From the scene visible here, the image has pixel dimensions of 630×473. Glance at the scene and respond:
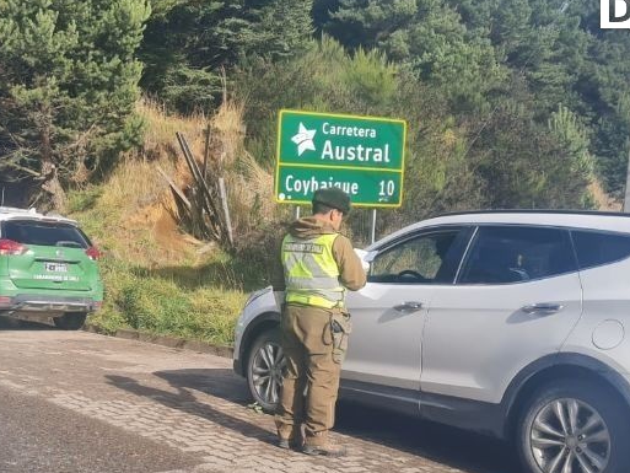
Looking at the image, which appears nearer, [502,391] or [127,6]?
[502,391]

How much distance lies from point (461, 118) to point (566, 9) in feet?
117

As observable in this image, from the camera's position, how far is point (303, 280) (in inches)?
255

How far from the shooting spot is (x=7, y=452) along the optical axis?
6.11m

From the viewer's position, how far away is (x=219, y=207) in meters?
18.6

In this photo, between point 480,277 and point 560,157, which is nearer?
point 480,277

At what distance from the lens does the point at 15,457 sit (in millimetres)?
5992

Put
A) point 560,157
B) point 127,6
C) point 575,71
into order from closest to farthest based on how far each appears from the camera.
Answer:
point 127,6, point 560,157, point 575,71

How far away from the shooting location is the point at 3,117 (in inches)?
750

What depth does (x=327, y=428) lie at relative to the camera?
652cm

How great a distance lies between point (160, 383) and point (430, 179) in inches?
414

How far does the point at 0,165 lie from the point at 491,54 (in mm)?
23065

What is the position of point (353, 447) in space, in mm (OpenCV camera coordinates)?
(285, 1588, 6952)

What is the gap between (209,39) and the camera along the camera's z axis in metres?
24.7

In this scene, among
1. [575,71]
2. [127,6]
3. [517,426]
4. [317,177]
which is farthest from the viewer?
[575,71]

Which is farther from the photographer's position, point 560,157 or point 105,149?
point 560,157

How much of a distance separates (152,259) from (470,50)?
69.1 feet

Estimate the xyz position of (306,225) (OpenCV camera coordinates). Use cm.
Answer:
(-6, -8, 655)

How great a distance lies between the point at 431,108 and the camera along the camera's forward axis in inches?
831

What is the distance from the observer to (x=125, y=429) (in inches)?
276

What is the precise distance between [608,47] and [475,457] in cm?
4989

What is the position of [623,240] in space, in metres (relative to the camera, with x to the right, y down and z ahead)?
(1.95, 0.03, 5.99)

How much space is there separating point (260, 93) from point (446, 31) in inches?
647
